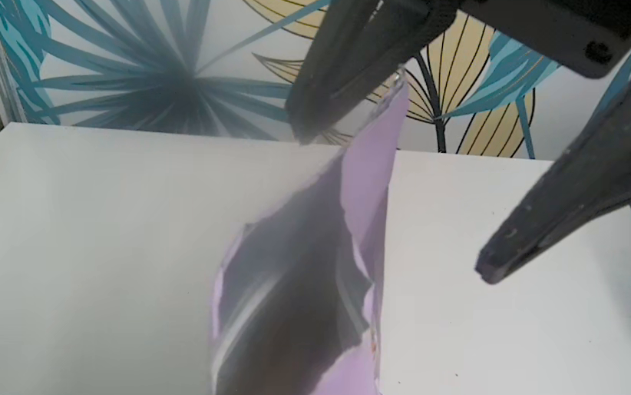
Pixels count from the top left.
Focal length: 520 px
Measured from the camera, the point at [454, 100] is 64.4 centimetres away.
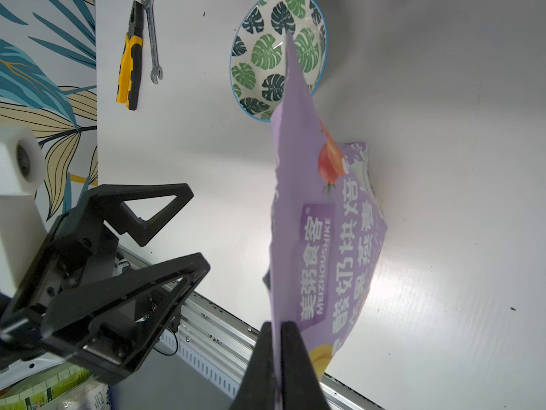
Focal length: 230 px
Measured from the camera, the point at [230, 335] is 40.7 centimetres away.
